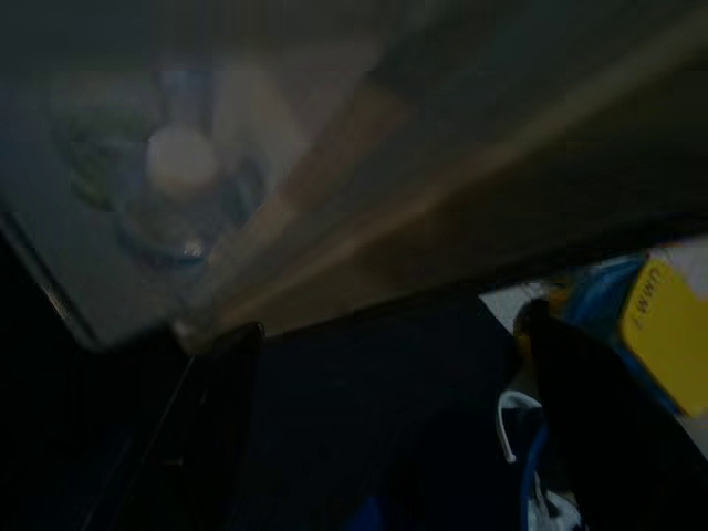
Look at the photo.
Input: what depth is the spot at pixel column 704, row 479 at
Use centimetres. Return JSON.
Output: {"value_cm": 6.4}
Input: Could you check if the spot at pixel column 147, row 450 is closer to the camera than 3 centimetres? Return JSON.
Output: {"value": false}
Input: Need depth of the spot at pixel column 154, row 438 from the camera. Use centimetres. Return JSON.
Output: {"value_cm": 6.8}
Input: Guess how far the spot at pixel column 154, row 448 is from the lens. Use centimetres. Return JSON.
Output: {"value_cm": 6.7}
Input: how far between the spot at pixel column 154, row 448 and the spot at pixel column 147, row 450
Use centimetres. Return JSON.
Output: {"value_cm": 0.1}
